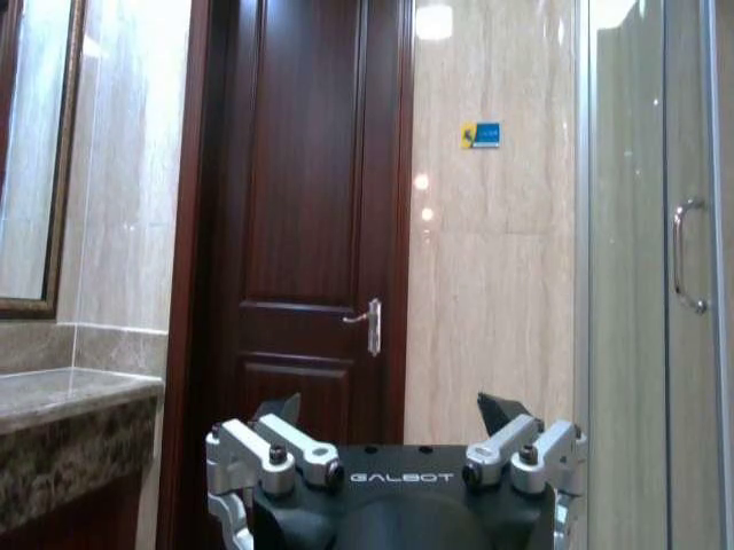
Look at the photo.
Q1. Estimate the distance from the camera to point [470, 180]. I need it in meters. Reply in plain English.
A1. The distance between the camera and point [470, 180] comes out to 1.199 m.

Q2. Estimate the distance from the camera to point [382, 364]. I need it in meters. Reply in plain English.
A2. The distance between the camera and point [382, 364] comes out to 1.277 m.

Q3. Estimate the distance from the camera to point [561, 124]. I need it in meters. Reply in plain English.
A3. The distance between the camera and point [561, 124] comes out to 1.175 m.

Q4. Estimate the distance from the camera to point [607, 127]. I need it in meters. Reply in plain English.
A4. The distance between the camera and point [607, 127] comes out to 1.105 m.

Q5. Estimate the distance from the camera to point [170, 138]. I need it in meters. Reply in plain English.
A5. The distance between the camera and point [170, 138] comes out to 1.361 m.

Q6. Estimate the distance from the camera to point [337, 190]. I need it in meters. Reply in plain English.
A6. The distance between the camera and point [337, 190] comes out to 1.358 m.

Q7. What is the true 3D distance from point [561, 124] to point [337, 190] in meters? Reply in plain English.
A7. distance from point [561, 124] to point [337, 190] is roughly 0.757 m

